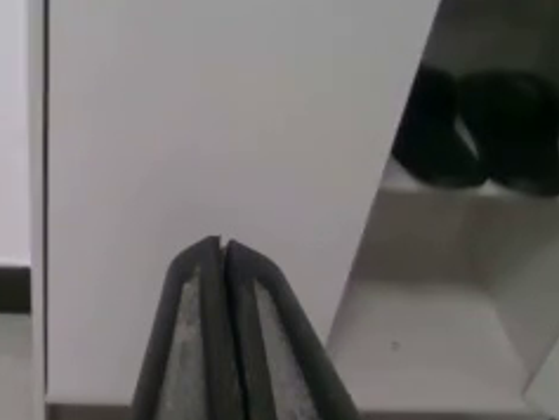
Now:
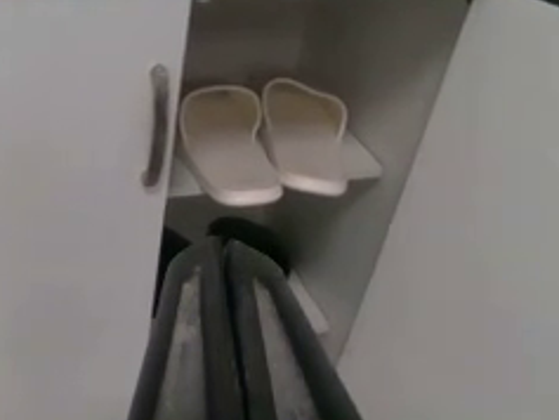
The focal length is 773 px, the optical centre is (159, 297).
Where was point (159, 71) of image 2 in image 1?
out of view
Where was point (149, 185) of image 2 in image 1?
out of view
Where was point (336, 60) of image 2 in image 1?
out of view
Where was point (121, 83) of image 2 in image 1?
out of view
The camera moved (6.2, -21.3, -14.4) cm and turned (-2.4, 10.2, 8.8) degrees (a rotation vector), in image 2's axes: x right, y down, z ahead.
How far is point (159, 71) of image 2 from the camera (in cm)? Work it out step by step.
Match in image 1: out of view, so can't triangulate
Depth ~ 50.6 cm
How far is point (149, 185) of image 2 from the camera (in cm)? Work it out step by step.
Match in image 1: out of view, so can't triangulate
Depth ~ 56.2 cm
